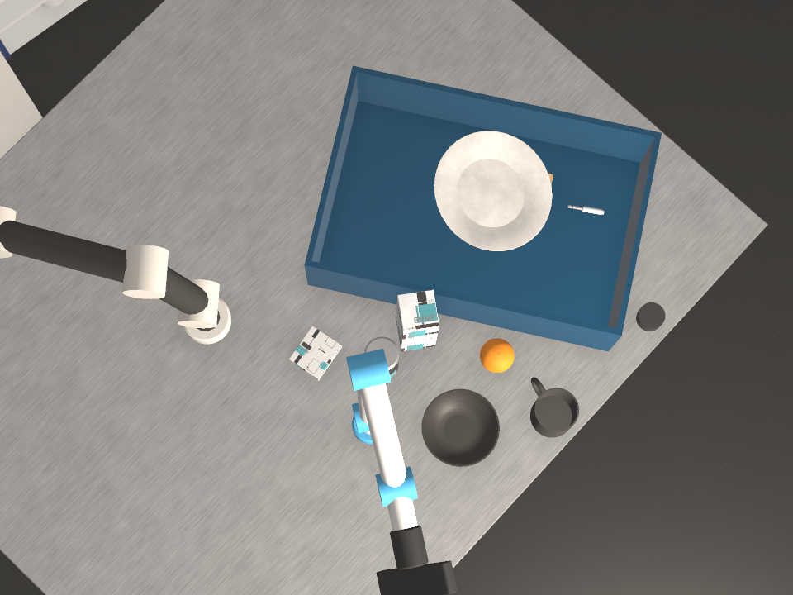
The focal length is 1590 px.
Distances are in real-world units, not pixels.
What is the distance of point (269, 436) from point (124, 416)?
282 mm

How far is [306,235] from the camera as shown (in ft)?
10.304

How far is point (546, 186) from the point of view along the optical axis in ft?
10.191

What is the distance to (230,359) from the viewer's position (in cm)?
308.8

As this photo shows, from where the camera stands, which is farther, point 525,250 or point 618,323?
point 525,250

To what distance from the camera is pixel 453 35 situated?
127.21 inches

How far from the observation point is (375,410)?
2529 mm

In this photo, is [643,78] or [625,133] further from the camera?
[643,78]

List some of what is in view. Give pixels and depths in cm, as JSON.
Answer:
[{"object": "cap", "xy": [650, 316], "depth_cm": 308.6}]

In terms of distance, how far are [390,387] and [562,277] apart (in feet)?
1.319

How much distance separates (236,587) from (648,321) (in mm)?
936

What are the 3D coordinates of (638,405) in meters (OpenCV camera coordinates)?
(0.588, 0.262, 3.879)

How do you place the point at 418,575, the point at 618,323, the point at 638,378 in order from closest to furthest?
the point at 418,575, the point at 618,323, the point at 638,378

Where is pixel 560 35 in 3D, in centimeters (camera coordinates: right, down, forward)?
(41.9, -67.0, 407.2)

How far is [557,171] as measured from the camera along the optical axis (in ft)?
10.408

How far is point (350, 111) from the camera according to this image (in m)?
3.082

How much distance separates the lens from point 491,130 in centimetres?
318.8

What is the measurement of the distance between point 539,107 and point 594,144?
0.170m
